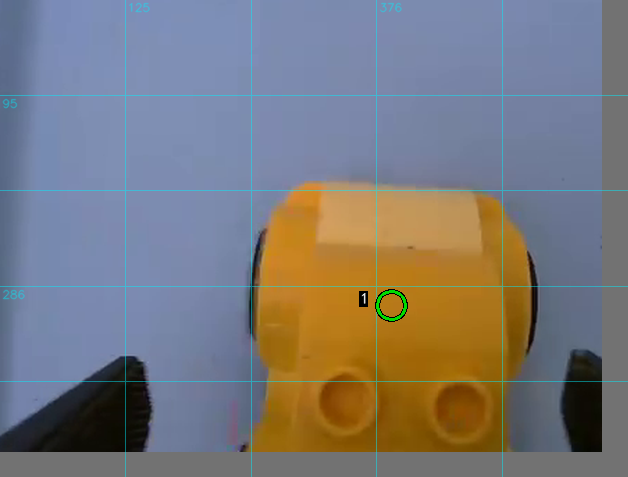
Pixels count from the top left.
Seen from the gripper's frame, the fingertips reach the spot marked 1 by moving 0.6 cm to the right, 1.7 cm up and 0.0 cm forward.
